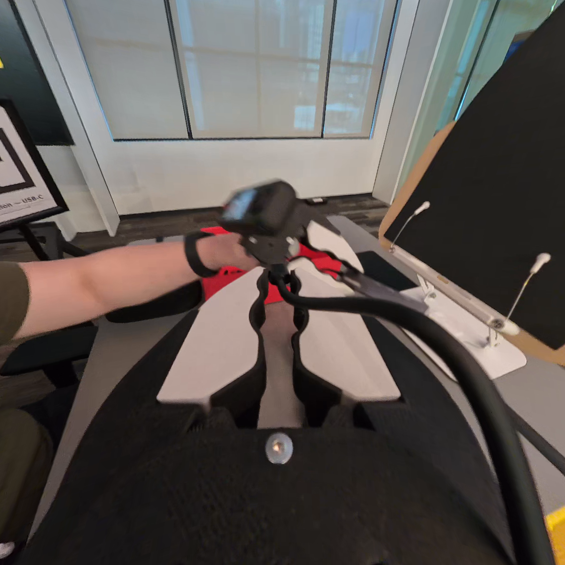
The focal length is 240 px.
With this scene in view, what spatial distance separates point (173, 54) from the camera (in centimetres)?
210.5

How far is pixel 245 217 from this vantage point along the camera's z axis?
0.640 feet

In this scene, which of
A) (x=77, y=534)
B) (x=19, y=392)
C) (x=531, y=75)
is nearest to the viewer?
(x=77, y=534)

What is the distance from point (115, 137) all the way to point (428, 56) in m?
3.257

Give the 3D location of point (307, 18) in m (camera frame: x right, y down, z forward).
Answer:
(0.237, -2.545, 2.289)

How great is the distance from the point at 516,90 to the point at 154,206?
296.5 centimetres

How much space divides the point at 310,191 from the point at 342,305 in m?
3.394

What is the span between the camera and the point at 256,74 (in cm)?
238.9

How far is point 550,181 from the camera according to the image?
0.281 metres

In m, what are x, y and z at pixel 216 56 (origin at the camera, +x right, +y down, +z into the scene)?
(-0.620, -2.110, 2.215)

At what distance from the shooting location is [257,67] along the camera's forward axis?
236.3 centimetres

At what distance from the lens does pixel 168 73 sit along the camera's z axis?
2156 mm

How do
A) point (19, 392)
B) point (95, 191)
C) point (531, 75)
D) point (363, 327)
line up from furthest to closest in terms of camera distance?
1. point (95, 191)
2. point (19, 392)
3. point (531, 75)
4. point (363, 327)

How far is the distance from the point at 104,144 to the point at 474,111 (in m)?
2.876

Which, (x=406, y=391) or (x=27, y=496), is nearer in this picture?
(x=406, y=391)

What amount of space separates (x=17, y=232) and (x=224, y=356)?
190.8 cm

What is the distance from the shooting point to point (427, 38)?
2.435 m

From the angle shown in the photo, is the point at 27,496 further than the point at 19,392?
No

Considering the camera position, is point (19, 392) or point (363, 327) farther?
point (19, 392)

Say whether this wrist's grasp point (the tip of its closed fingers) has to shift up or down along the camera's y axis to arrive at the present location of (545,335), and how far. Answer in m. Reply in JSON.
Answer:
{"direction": "down", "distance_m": 0.066}

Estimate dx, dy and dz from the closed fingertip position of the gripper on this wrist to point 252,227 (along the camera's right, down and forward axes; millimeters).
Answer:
(-24, -39, 51)

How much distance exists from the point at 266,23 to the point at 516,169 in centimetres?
299.5

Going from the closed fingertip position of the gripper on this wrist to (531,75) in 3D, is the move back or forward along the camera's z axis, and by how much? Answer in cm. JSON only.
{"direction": "forward", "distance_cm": 17.5}

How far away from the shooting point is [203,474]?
0.046 meters

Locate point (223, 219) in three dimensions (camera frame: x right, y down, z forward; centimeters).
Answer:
(-6.1, -6.5, 24.4)

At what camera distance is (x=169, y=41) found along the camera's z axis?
205.3 cm

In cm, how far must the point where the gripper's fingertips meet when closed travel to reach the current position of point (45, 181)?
97.5
